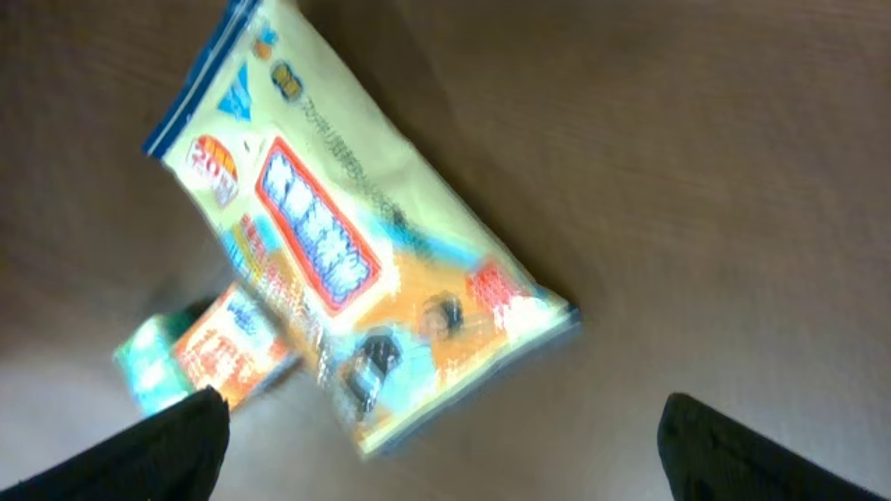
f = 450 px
I need to know whether the packet seen at (404, 297) is less than 20 cm from the hand's fingertips. (yes/no)
yes

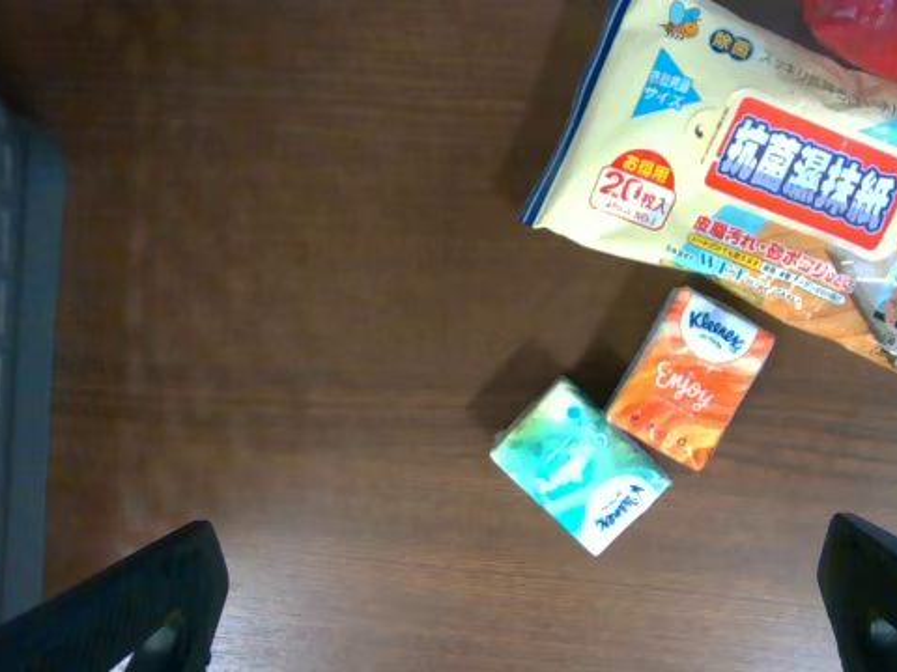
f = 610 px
I need to know whether the orange pack seen at (705, 351) is less than 16 cm from the hand's fingertips. (yes/no)
no

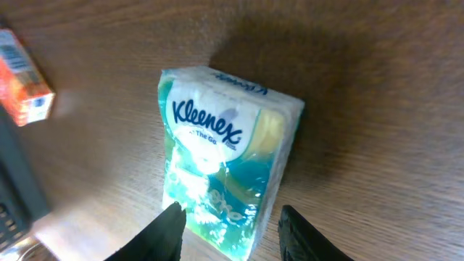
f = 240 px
I need to know whether the orange box seen at (26, 93) is less than 9 cm from the hand's fingertips. (yes/no)
no

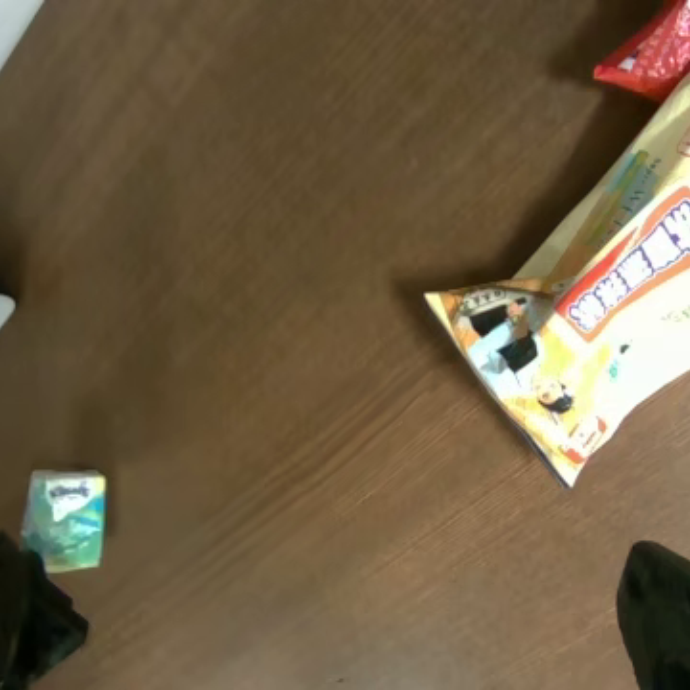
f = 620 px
I need to know whether the green packet seen at (64, 516) is less than 90 cm from the hand's fingertips. (yes/no)
yes

